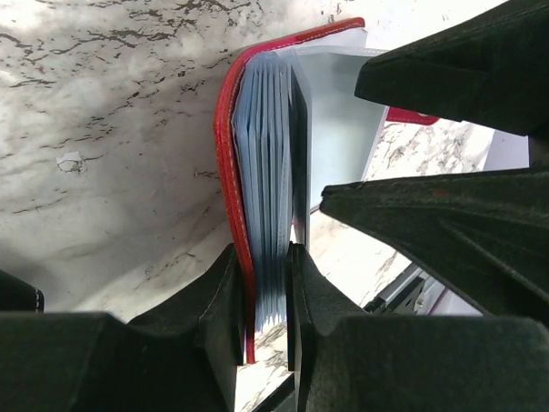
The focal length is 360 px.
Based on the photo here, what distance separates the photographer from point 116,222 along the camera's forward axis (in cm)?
13.5

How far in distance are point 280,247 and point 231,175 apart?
37 millimetres

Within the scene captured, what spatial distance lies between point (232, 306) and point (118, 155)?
6.9 centimetres

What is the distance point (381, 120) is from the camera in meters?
0.189

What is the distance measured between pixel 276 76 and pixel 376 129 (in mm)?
92

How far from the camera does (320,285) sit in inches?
3.79

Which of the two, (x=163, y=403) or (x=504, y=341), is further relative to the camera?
(x=163, y=403)

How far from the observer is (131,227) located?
0.460ft

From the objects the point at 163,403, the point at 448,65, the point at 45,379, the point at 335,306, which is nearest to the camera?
the point at 45,379

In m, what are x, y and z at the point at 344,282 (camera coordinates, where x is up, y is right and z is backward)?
(-0.065, 0.059, -0.299)

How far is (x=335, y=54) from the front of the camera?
0.543ft

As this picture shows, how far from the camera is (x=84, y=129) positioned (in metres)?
0.116

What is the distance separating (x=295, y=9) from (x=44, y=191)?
127mm

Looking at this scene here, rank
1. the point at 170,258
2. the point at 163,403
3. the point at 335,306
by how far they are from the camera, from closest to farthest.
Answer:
the point at 163,403
the point at 335,306
the point at 170,258

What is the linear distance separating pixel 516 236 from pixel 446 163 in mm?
322

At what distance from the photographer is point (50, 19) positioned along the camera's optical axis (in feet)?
0.328

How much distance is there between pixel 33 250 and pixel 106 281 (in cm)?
3.0

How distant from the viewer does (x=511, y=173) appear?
0.087 m

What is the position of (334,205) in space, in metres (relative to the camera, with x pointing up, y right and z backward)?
(0.000, 0.020, -0.115)

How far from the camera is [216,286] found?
9.6cm

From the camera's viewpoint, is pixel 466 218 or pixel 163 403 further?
pixel 466 218

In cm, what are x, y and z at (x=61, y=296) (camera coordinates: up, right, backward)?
(-3.3, -7.7, -12.9)

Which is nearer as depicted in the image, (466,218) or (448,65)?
(466,218)
